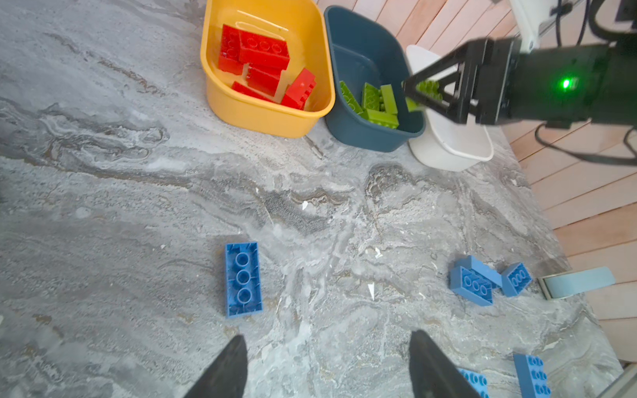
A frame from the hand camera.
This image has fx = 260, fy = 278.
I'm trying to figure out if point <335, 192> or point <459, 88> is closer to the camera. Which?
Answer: Closer: point <459, 88>
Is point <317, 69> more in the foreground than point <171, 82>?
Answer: No.
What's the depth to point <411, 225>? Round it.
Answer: It's 40 centimetres away.
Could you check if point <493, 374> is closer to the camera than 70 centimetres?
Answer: Yes.
